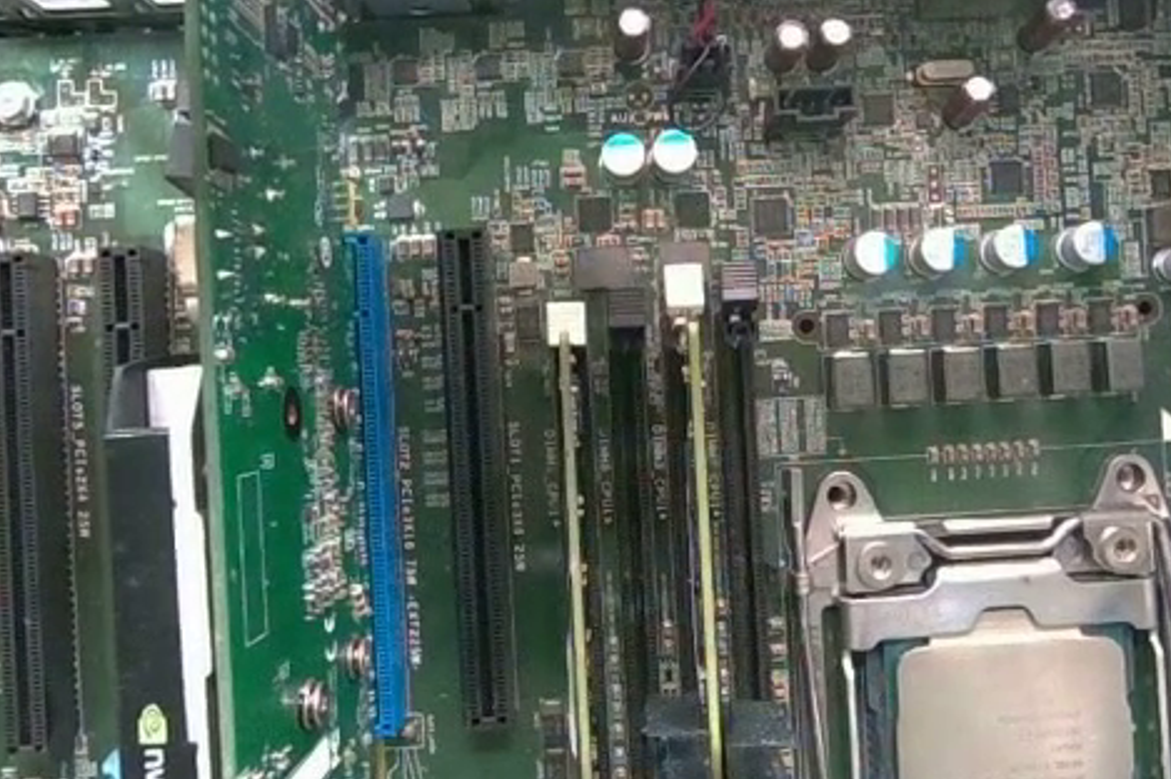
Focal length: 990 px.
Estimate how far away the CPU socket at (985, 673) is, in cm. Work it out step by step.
Physical size ~ 6.9 cm
Opposite edges: (806, 682), (1170, 665)
Size in the image = sqrt((1170 - 806)**2 + (682 - 665)**2) = 364 px
Depth = focal length * physical size / size in the image = 990 * 6.9 / 364 = 18.8 cm
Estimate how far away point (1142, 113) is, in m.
0.19
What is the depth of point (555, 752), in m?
0.18
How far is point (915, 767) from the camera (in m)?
0.18
